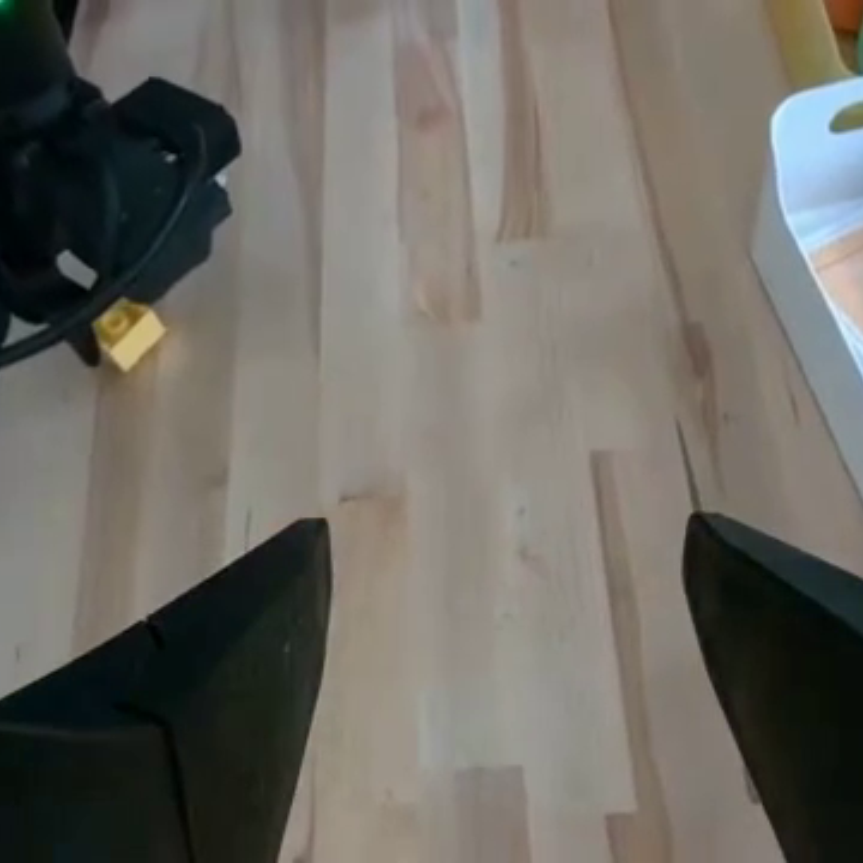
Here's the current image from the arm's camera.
Operator: If I widen the canvas only on the side where the yellow building block at [128, 332] lies relative to the gripper, do I extend the right or left edge?
Robot: Left.
Operator: Which way does the yellow building block at [128, 332] travel if it's shoved outward, away from the photo's middle, right or left?
Robot: Left.
